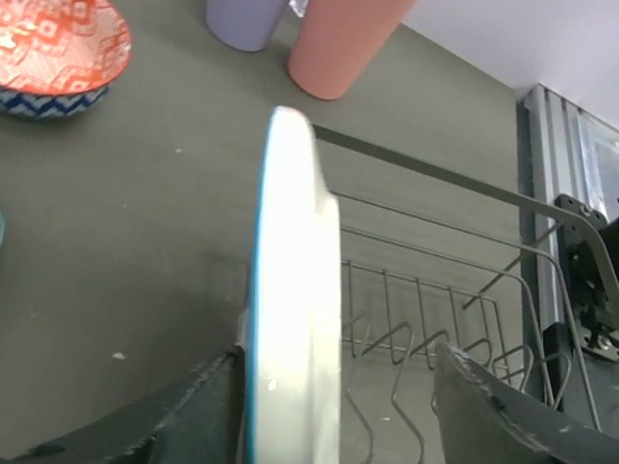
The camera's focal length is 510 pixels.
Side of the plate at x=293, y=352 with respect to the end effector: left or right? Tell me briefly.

The plate at x=293, y=352? left.

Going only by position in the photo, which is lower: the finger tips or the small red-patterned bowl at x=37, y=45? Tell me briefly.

The finger tips are lower in the photo.

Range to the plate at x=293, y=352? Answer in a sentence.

It's 132 millimetres away.

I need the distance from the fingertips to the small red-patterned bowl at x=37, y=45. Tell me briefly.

roughly 351 millimetres

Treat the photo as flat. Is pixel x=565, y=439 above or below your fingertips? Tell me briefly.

In the photo, pixel x=565, y=439 is below the fingertips.

